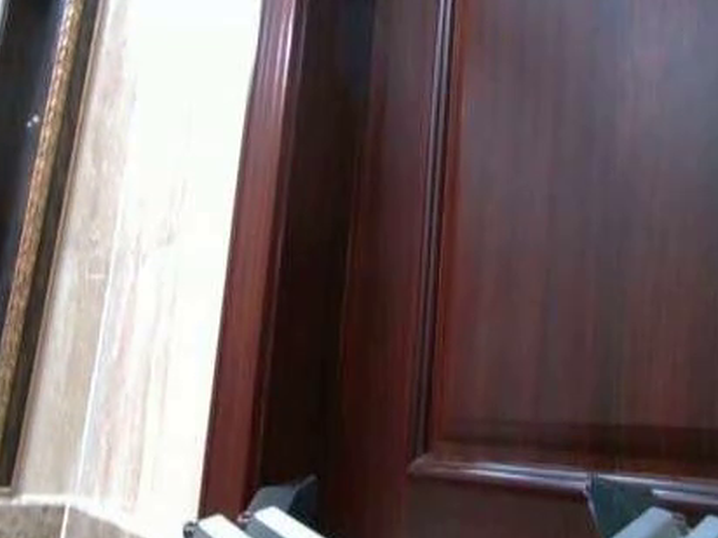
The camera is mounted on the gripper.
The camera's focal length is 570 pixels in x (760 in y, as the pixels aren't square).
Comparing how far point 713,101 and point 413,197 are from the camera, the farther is point 413,197.
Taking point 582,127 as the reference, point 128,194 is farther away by 18.2 inches.
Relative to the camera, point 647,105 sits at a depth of 17.8 inches.
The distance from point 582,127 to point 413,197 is 7.7 inches.
